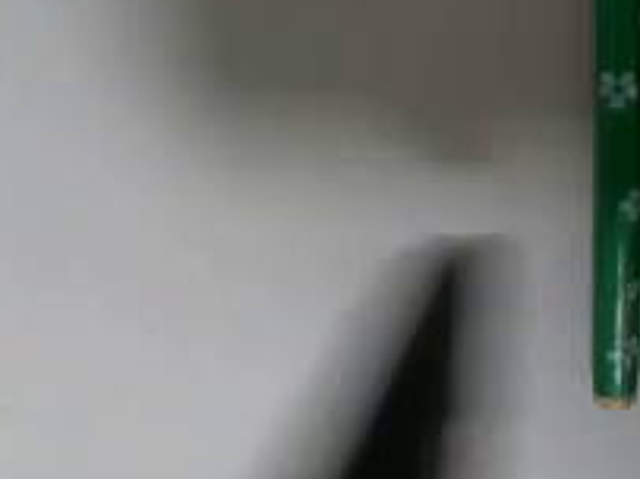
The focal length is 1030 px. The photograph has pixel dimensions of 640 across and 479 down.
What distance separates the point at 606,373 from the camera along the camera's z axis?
138mm

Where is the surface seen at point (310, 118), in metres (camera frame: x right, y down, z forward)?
(-0.001, -0.016, 0.144)

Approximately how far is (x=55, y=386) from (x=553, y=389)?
77 mm

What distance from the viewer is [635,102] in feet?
0.407

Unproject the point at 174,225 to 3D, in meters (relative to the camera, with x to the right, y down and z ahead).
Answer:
(-0.019, -0.002, 0.156)

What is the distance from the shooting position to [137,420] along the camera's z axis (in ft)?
0.567

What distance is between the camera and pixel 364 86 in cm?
14.0

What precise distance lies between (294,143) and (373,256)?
0.019 meters

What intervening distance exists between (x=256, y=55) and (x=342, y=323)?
4.0 cm

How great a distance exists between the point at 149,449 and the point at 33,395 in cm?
1.9

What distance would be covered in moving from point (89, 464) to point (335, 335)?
0.049 m

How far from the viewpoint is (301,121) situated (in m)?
0.145

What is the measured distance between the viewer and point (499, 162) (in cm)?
14.0

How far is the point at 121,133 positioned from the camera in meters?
0.152

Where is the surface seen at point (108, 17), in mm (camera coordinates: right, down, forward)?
(-26, -28, 146)

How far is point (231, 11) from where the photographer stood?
141mm

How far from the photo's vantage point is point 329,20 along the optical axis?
5.43 inches

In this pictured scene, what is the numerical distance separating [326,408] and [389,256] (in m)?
0.029
